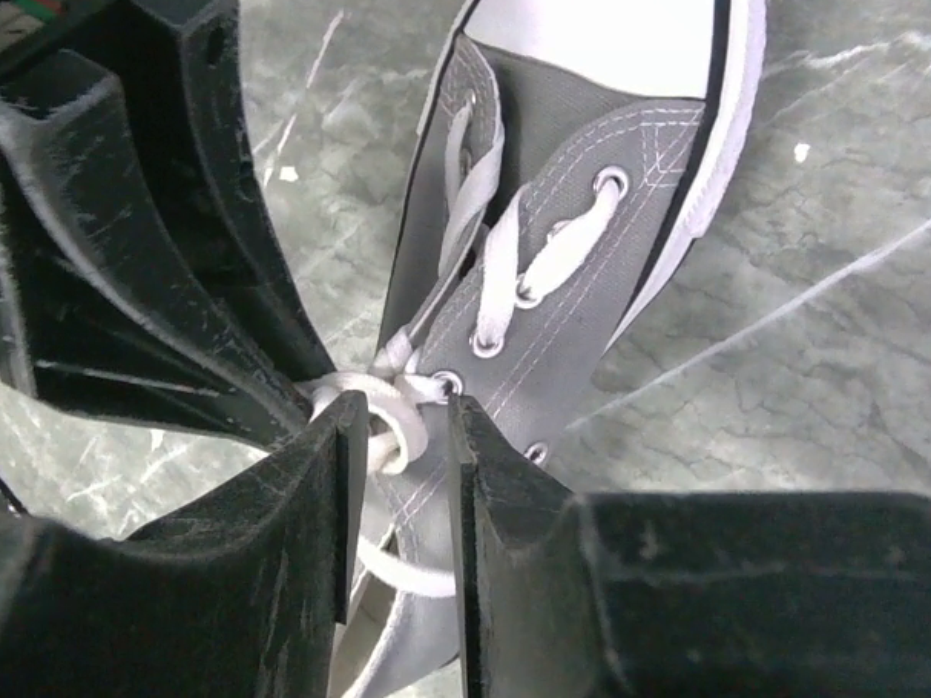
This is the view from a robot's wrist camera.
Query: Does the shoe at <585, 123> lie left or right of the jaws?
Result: Right
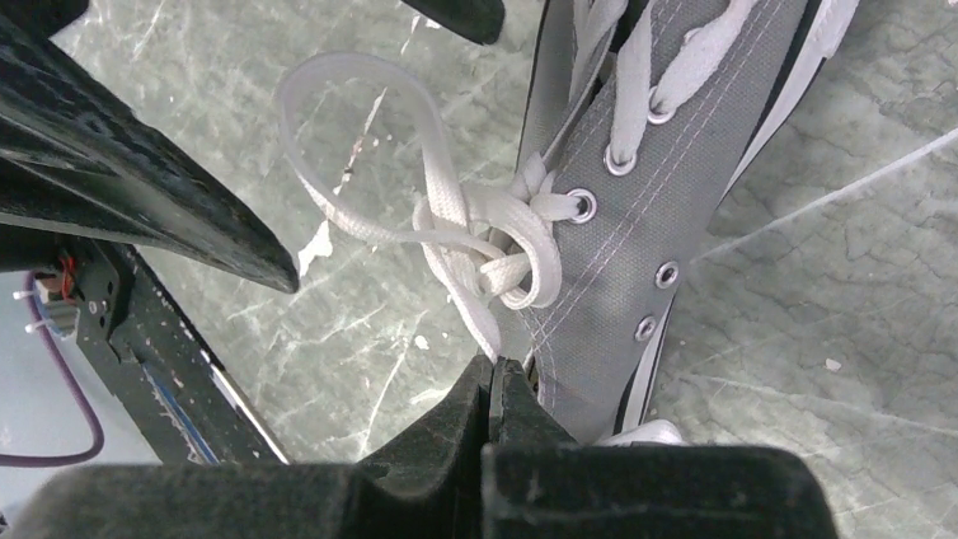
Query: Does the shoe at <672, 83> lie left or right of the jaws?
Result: Right
